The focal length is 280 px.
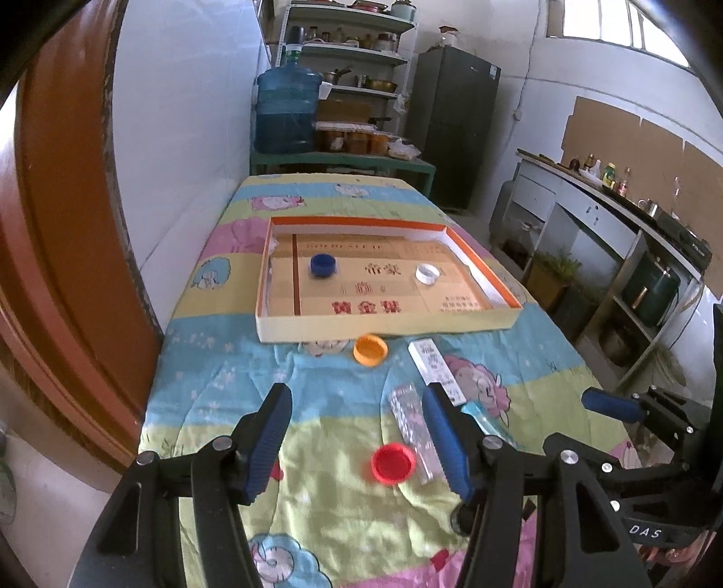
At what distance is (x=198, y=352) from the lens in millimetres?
225

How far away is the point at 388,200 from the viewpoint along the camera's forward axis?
2.024 feet

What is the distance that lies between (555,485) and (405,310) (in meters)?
0.260

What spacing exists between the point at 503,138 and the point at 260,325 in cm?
254.9

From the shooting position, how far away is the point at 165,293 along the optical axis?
0.241 m

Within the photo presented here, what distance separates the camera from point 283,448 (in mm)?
177

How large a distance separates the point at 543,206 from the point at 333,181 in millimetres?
1159

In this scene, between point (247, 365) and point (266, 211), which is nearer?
point (247, 365)

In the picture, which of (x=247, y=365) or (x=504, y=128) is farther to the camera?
(x=504, y=128)

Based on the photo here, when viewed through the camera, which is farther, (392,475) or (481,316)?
(481,316)

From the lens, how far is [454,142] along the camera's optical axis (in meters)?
1.824

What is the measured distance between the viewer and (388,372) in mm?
244

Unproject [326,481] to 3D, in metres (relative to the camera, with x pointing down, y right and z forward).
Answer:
(0.113, -0.021, 0.165)

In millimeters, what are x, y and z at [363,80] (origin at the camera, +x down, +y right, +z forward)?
(-1891, 44, 1635)

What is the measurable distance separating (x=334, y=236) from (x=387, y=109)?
218.0cm

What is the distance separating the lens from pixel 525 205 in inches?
50.09

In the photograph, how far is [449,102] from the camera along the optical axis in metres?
1.571

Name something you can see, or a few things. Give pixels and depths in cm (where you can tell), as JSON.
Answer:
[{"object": "clear plastic case", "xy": [413, 430]}, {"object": "red cap", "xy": [392, 464], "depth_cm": 17.5}]
